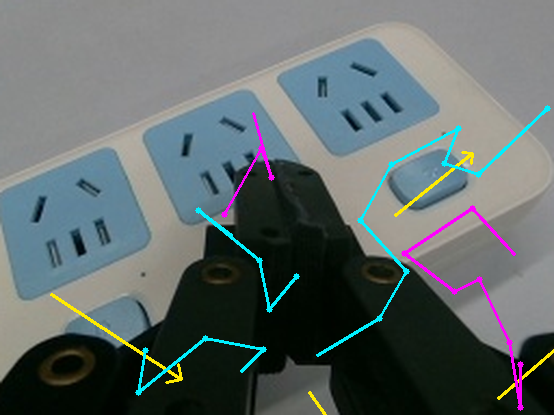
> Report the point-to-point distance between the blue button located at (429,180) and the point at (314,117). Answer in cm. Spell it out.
Three centimetres.
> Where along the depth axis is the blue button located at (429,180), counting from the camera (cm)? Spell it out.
Twelve centimetres.
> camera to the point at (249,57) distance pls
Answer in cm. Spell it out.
Eighteen centimetres.
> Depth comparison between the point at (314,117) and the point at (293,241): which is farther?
The point at (314,117).
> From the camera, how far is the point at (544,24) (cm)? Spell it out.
Eighteen centimetres.
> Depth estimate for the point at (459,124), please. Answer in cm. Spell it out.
Thirteen centimetres.
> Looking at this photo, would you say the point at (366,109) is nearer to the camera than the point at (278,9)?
Yes.
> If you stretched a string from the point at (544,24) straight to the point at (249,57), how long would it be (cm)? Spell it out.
Eleven centimetres.
